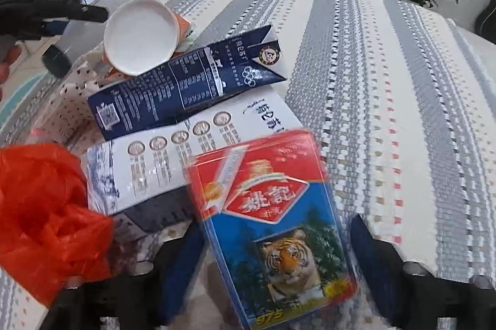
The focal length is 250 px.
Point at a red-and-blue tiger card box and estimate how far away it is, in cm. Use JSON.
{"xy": [273, 218], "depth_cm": 9.9}
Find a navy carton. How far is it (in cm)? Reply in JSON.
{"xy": [186, 87], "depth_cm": 15.2}
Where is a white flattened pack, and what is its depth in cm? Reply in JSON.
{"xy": [199, 145], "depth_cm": 14.2}
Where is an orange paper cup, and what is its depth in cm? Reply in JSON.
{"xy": [141, 34], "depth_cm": 13.7}
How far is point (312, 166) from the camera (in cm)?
10.6
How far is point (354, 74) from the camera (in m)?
0.227
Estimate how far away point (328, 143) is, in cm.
17.9
